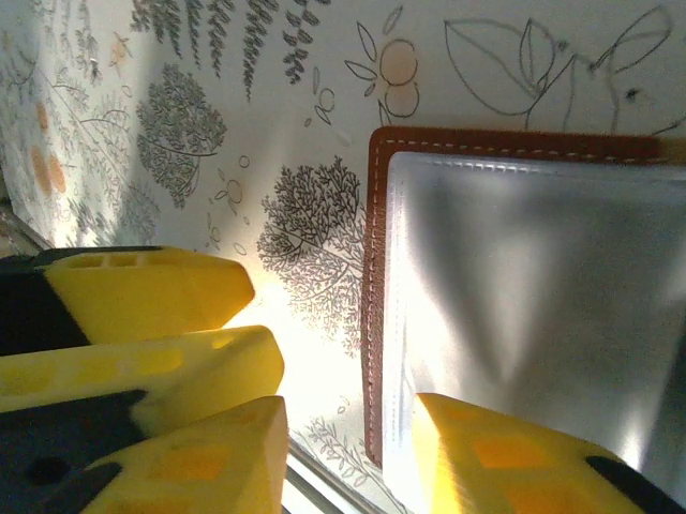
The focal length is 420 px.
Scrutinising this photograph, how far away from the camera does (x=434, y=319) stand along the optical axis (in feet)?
0.307

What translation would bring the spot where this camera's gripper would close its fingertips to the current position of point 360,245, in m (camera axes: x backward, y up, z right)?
(-0.027, 0.039, 0.003)

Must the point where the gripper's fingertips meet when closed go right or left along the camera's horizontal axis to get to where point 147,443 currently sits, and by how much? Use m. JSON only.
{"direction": "left", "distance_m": 0.035}

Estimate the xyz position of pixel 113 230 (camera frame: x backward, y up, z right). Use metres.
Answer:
(-0.252, 0.016, -0.141)

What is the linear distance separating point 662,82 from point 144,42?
0.181 metres

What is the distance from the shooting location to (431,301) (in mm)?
93

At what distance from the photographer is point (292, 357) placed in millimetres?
160

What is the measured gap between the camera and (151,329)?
14.4cm

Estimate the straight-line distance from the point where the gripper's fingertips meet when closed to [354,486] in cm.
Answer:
7.9

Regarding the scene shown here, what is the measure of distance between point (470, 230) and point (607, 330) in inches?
1.17

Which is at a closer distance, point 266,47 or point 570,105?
point 570,105

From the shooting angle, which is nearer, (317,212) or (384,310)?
(384,310)

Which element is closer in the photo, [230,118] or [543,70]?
[543,70]

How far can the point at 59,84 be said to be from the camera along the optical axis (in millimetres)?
249

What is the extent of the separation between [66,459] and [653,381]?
0.101m

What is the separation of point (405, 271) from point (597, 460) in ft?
0.163

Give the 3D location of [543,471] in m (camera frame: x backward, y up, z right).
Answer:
(-0.061, -0.032, 0.029)

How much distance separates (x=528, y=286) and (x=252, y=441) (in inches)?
2.24

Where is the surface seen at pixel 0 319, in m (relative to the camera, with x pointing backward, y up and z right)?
(-0.127, -0.019, -0.106)

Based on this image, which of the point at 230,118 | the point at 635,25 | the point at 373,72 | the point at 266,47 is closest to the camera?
the point at 635,25

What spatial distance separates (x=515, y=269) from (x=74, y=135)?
10.85 inches

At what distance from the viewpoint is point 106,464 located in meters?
0.065

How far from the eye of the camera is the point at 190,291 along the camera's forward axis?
14.5cm

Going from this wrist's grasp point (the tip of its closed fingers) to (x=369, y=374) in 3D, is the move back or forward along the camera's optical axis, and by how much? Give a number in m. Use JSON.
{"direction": "forward", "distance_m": 0.030}

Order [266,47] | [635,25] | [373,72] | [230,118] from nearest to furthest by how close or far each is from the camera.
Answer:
[635,25], [373,72], [266,47], [230,118]

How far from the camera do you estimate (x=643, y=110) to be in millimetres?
70

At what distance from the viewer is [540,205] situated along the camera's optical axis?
0.075 metres
